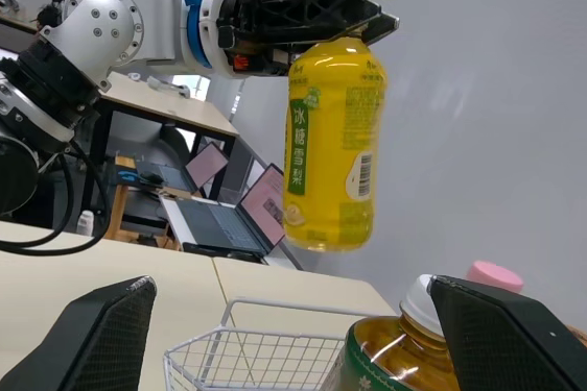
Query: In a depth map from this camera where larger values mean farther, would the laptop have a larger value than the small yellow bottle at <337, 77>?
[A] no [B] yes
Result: [B]
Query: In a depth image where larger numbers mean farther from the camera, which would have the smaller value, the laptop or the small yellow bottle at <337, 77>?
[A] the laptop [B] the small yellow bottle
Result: [B]
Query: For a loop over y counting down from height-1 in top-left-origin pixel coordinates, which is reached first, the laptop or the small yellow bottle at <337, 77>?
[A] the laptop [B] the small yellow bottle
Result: [A]
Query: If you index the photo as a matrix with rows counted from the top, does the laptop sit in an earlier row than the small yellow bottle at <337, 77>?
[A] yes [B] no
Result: [B]
